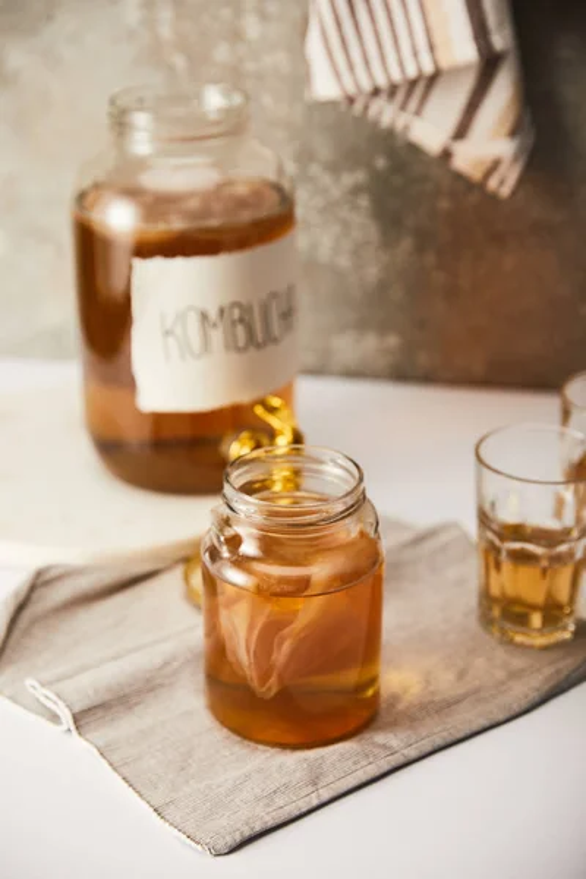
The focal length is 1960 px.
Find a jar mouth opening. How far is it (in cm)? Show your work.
Position in the image: (293, 485)
Edge pixels: (224, 485), (364, 485)
Apparent size = 364 - 224 = 140 px
Real size: about 7.1 cm
Depth = focal length * real size / apparent size = 1960 * 7.1 / 140 = 99.4 cm
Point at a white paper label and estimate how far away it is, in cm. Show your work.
Position in the image: (214, 327)
Edge pixels: (135, 381), (296, 270)
Apparent size = sqrt((296 - 135)^2 + (381 - 270)^2) = 196 px
Real size: about 11.2 cm
Depth = focal length * real size / apparent size = 1960 * 11.2 / 196 = 112.0 cm
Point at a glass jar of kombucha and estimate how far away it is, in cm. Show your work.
Position in the image: (182, 284)
Edge pixels: (176, 490), (191, 91)
Apparent size = sqrt((191 - 176)^2 + (490 - 91)^2) = 399 px
Real size: about 22.9 cm
Depth = focal length * real size / apparent size = 1960 * 22.9 / 399 = 112.5 cm
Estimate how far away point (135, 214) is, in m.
1.107
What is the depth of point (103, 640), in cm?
103.7
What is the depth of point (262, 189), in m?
1.137
